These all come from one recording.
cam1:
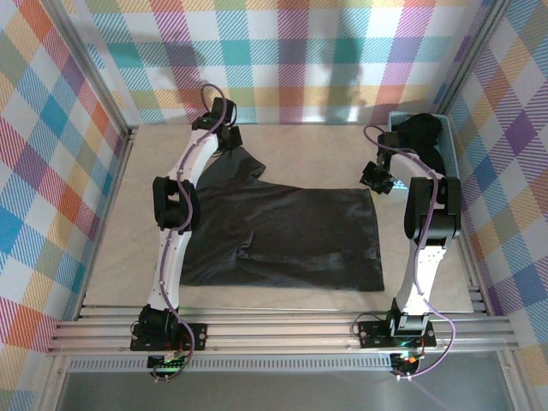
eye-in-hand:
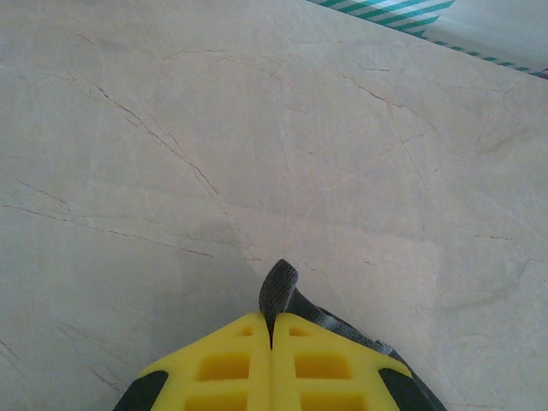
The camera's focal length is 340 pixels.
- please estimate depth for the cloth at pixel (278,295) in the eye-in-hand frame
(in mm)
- 101 millimeters.
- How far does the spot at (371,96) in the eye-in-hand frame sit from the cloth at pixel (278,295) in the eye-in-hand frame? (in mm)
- 132 millimeters.
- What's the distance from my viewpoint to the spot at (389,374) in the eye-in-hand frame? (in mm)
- 61 millimeters.
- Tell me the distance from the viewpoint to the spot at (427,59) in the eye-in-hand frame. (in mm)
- 193 millimeters.
